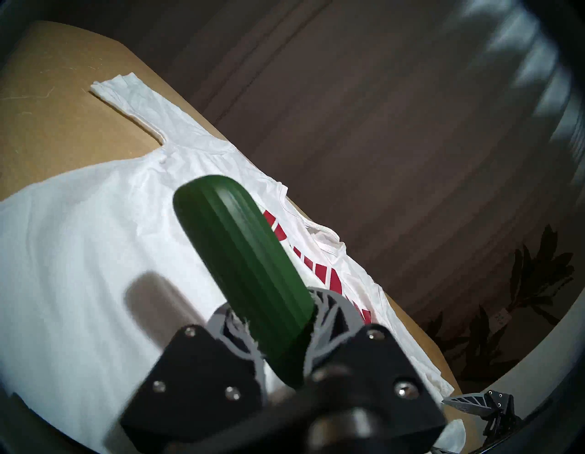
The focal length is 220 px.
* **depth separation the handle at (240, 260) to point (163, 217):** 76 millimeters
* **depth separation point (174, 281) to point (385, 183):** 913 millimeters
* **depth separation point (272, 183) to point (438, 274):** 711 millimeters
